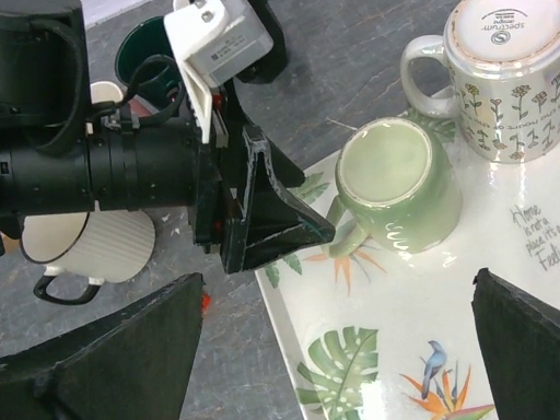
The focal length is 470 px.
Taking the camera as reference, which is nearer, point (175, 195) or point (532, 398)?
point (532, 398)

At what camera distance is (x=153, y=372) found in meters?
0.112

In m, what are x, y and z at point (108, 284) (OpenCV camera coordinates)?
(-0.187, 0.084, 0.548)

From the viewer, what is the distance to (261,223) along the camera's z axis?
0.312 meters

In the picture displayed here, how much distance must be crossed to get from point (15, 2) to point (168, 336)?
184mm

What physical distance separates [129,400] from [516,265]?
1.079ft

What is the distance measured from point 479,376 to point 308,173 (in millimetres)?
237

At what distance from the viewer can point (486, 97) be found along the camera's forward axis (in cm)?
31.2

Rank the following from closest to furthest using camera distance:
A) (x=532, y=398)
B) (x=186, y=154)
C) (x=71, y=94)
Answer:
(x=532, y=398) → (x=71, y=94) → (x=186, y=154)

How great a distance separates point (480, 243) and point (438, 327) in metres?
0.077

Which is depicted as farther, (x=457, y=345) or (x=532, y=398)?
(x=457, y=345)

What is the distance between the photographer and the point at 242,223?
0.288 m

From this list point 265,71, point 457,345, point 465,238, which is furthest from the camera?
point 265,71

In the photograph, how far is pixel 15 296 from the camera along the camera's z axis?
61.0 centimetres

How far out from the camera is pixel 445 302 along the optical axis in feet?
1.195

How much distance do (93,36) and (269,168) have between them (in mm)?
582

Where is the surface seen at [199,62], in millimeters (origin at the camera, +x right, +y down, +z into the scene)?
(-40, -74, 250)

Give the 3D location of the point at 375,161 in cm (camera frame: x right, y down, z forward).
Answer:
(7.0, -3.5, 34.1)

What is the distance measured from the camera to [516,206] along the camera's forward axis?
0.365 metres

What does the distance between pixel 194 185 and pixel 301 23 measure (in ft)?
1.134

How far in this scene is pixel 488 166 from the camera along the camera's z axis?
1.271 feet

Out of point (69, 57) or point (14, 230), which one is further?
point (14, 230)

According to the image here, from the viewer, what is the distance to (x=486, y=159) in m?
0.390
